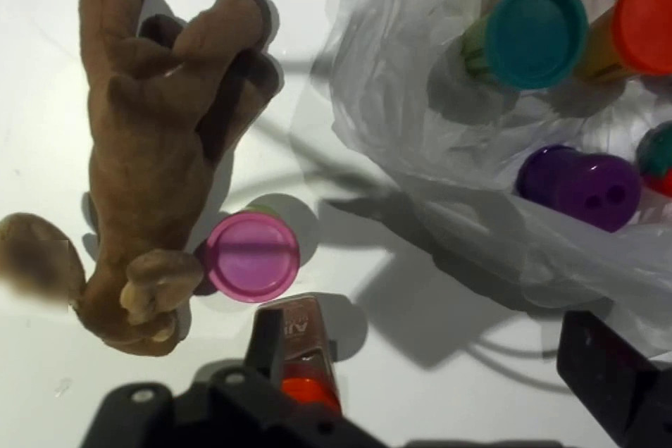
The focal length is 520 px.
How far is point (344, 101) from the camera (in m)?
0.254
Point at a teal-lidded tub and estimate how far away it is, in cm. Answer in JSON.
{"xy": [535, 41], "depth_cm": 25.7}
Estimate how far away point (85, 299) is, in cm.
26.6
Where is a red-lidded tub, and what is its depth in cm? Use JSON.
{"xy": [666, 34], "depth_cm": 26.0}
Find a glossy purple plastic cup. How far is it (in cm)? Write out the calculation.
Pixel: (581, 186)
Edges: (526, 160), (637, 204)
Apparent size = √((637 - 526)² + (204 - 160)²) = 119 px
Real size ≈ 6.8 cm
Distance = focal length · real size / apparent size = 520 · 6.8 / 119 = 29.7 cm
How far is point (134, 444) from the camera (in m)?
0.093
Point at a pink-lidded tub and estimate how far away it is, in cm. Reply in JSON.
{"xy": [253, 255], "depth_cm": 27.8}
